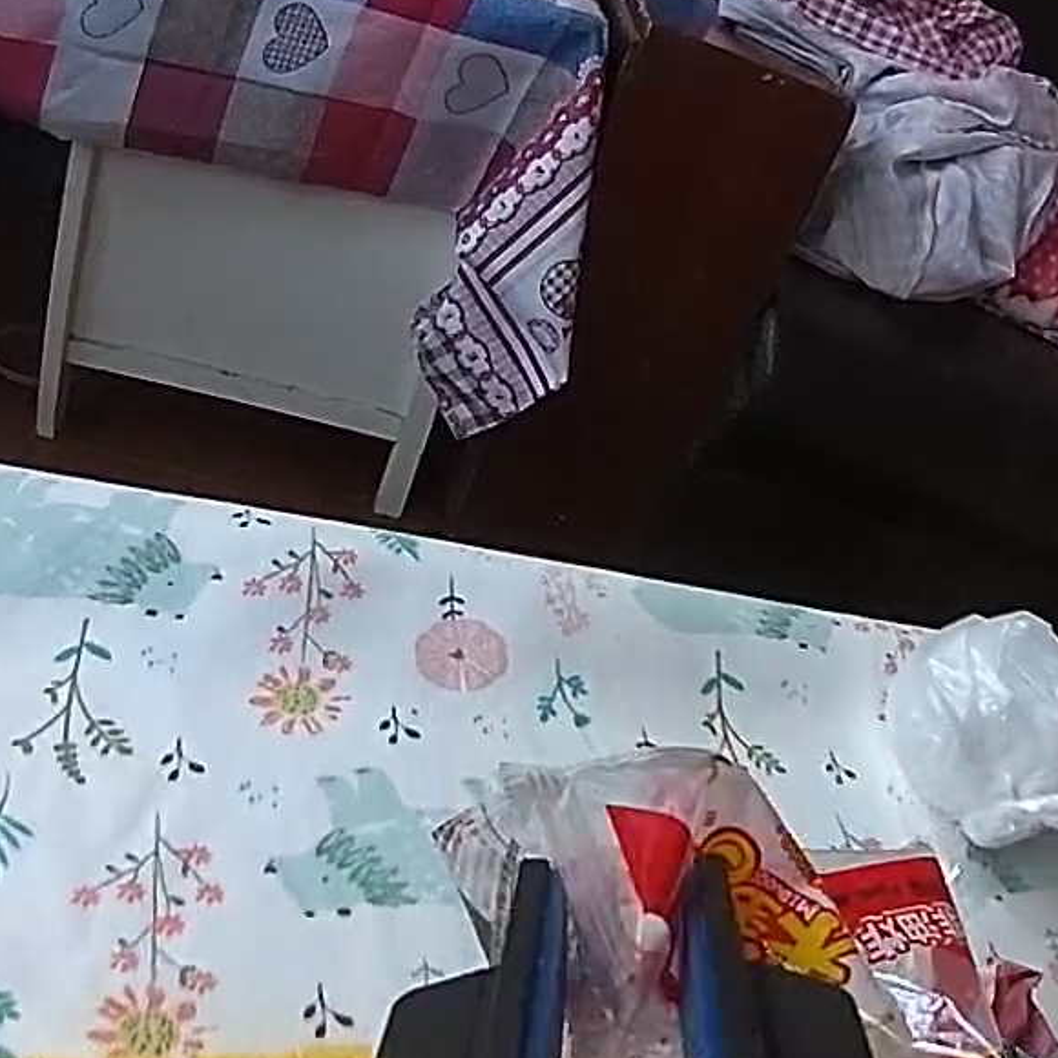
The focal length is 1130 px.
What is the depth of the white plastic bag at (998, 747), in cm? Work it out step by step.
Real size: about 6.1 cm
Edges: (972, 617), (1018, 839)
Size in the image = sqrt((1018 - 972)^2 + (839 - 617)^2) = 227 px
Distance from the camera = focal length * real size / size in the image = 1130 * 6.1 / 227 = 30.4 cm
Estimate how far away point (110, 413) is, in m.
1.050
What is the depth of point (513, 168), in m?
0.845
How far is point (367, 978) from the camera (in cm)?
21.0
